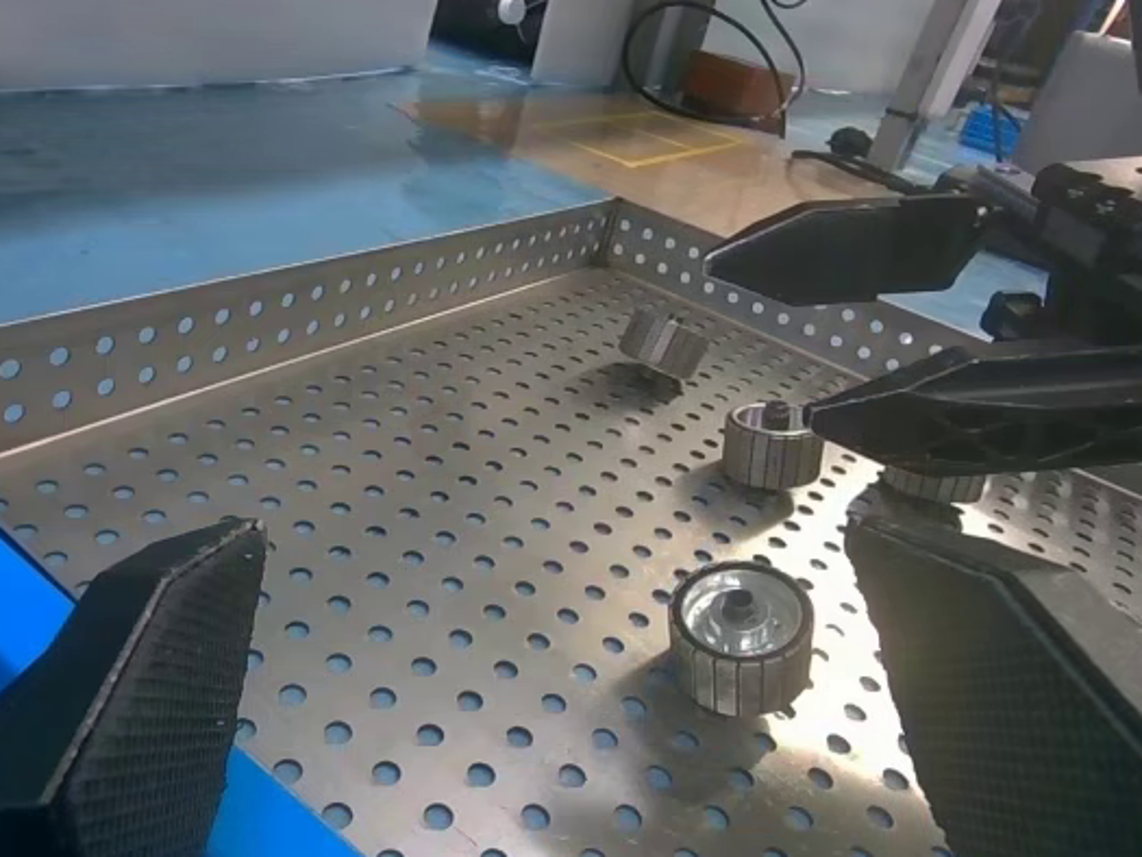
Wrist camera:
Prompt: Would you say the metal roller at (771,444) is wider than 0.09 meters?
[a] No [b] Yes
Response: a

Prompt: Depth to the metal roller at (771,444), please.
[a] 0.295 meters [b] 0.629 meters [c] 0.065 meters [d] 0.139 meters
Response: a

